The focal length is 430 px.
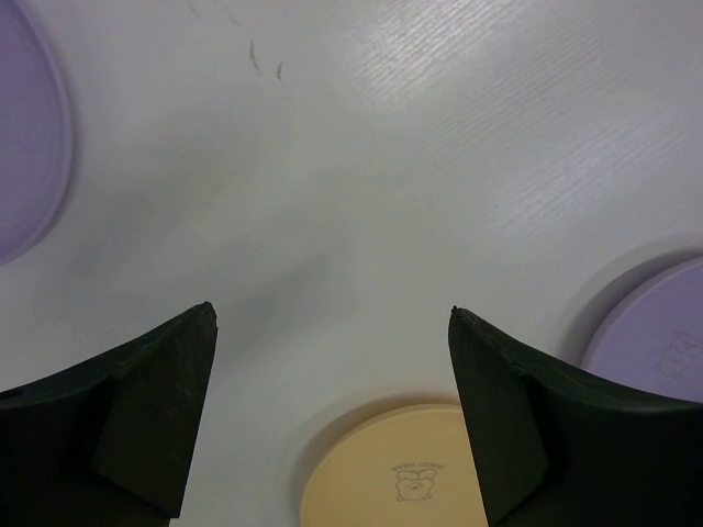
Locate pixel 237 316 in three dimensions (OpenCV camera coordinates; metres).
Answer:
(-0.081, 0.036, 0.297)

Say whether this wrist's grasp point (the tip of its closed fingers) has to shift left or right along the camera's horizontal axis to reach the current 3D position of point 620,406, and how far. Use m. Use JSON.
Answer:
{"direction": "right", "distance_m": 0.043}

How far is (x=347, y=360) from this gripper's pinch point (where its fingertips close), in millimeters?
177

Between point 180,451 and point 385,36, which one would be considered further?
point 385,36

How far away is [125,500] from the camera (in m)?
0.087

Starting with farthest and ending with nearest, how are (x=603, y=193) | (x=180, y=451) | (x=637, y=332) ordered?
(x=637, y=332)
(x=603, y=193)
(x=180, y=451)

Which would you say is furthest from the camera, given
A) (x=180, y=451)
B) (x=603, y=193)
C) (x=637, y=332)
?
(x=637, y=332)

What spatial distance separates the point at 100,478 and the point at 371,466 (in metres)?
0.308

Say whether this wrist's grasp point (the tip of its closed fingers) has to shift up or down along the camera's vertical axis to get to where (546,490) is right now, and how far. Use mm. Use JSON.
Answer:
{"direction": "down", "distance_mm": 23}

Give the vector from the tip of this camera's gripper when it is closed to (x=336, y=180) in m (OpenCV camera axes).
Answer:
(-0.005, -0.071, 0.121)

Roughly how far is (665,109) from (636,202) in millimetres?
61

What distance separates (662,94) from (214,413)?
14.84 inches

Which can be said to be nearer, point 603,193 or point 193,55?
point 193,55

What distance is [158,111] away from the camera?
24.6 centimetres

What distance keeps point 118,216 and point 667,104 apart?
0.355m

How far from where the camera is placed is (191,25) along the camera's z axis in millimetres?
233

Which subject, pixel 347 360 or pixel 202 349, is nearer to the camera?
pixel 202 349

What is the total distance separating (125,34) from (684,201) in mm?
371

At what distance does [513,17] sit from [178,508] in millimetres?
283

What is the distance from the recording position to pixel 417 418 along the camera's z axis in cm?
33.8

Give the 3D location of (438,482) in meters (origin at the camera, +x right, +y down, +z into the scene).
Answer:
(0.072, 0.188, 0.368)

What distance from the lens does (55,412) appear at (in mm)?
66

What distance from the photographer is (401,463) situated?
35.6 cm

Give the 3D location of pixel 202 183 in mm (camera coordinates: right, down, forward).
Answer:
(-94, -49, 263)

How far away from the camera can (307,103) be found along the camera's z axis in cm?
25.3

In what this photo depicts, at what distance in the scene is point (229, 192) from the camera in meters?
0.266

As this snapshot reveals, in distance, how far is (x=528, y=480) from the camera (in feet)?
0.276
